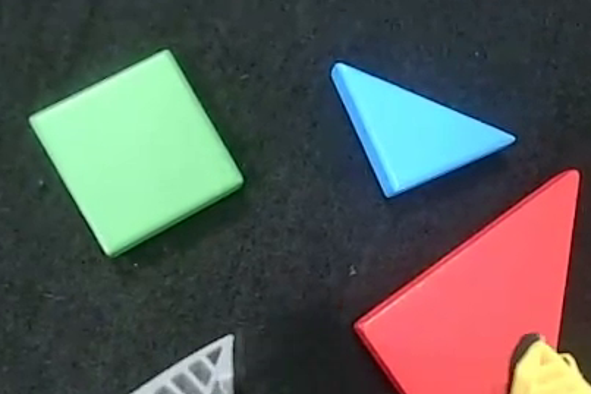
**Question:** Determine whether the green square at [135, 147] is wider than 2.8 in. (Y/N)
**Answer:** N

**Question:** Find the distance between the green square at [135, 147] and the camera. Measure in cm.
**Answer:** Approximately 14.9 cm.

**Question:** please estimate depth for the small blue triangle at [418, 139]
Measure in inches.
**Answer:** It's roughly 6.2 in from the lens.

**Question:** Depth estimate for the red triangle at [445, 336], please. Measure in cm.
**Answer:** It's roughly 15.4 cm from the lens.

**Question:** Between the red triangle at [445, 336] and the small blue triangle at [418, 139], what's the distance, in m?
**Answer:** It's about 0.047 m.

